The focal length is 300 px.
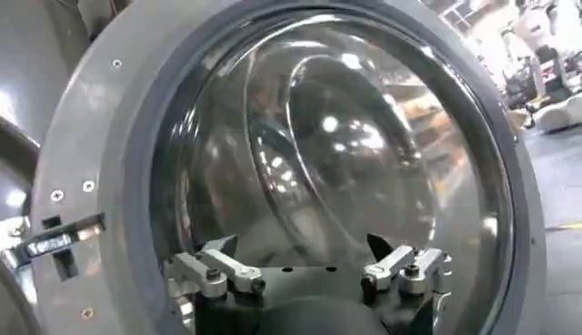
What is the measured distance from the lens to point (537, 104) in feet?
11.078

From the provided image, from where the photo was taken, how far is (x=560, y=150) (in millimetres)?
2338

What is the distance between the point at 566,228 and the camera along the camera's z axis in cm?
122.3

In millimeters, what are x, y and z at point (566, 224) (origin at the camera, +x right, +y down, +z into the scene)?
(1155, 222, 1252)

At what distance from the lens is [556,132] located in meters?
3.035

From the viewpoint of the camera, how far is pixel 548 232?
4.095 ft

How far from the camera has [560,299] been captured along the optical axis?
0.854 meters

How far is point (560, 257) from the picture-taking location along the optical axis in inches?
41.49

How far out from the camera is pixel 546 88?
322.7cm

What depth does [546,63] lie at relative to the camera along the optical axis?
10.113 ft
